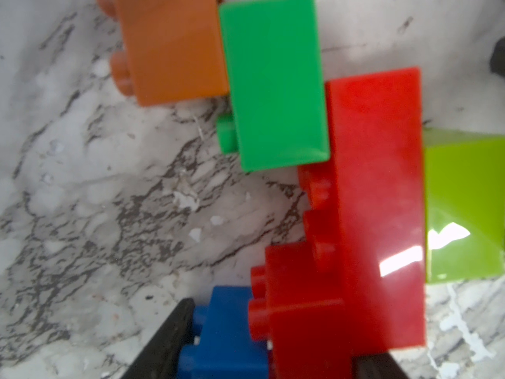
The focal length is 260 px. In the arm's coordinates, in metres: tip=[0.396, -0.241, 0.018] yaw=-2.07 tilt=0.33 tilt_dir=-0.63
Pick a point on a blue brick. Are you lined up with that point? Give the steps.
Blue brick: pixel (226, 363)
Where the gripper would land: (261, 303)
Offset right in the image ~ -0.010 m
Offset up in the image ~ 0.008 m (measured parallel to the ground, though from here the point appears below the landing spot)
Image right, in the arm's axes = (cos(yaw), sin(yaw)) = (cos(-2.07), sin(-2.07)) = (-0.479, -0.878)
Image up, in the arm's axes = (-sin(yaw), cos(yaw)) = (0.878, -0.479)
Move = offset right * image right + offset up * image up = -0.010 * (-0.479, -0.878) + 0.008 * (0.878, -0.479) = (0.012, 0.005) m
New position = tip + move = (0.396, -0.241) + (0.012, 0.005) = (0.408, -0.236) m
Length of the move = sqrt(0.012**2 + 0.005**2) = 0.013 m
Lined up (within 0.02 m)? 0.013 < 0.02, so yes
